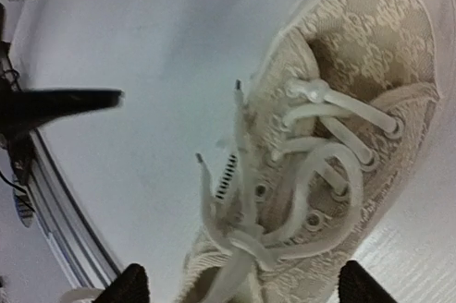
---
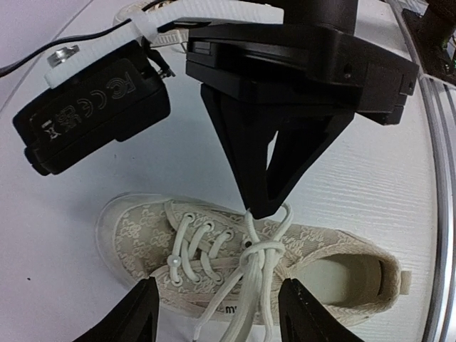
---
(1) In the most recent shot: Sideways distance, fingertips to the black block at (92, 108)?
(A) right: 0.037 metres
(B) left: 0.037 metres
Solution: B
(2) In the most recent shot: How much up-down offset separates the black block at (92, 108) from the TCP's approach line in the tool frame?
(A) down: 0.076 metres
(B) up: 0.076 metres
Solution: B
